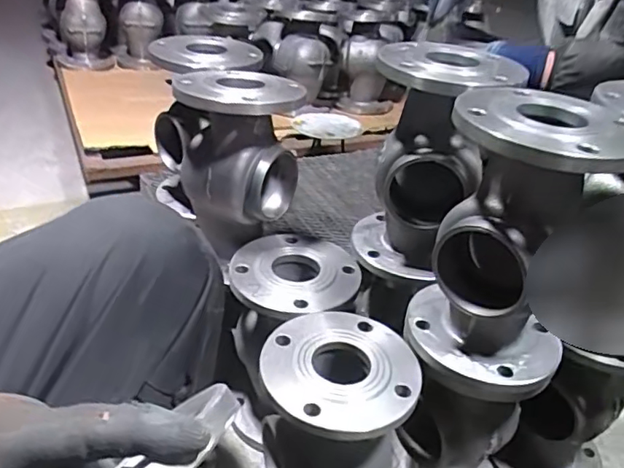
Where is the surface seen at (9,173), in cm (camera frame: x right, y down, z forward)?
(-79.9, -15.9, 151.3)

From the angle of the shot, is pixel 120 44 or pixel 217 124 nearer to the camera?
pixel 217 124

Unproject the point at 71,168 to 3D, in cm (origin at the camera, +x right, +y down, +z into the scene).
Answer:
(-63.3, -17.2, 150.7)

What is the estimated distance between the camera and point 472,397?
0.70 m

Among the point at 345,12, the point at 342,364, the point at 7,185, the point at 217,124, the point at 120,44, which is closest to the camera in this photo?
the point at 342,364

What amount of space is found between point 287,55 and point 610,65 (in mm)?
937

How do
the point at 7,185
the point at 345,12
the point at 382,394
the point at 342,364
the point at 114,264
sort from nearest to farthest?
the point at 114,264
the point at 382,394
the point at 342,364
the point at 7,185
the point at 345,12

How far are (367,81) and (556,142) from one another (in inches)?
50.99

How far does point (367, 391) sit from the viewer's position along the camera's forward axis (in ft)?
1.97

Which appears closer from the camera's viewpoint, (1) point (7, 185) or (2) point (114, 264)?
(2) point (114, 264)

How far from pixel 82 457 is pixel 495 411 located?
572 mm

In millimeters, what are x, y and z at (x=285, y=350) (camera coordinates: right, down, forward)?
(-30, 131, 644)

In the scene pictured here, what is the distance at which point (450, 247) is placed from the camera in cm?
66.4

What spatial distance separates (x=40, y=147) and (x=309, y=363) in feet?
4.44

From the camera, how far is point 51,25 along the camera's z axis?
7.093 ft

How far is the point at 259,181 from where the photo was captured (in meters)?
0.78

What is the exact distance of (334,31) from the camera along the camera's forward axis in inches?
69.19

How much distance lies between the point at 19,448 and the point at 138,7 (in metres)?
1.79

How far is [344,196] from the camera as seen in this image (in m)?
1.16

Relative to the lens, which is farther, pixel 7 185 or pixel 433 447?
pixel 7 185

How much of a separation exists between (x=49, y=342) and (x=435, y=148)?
0.52 m

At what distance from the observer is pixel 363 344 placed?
0.66m

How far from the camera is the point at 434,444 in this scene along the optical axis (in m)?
0.72
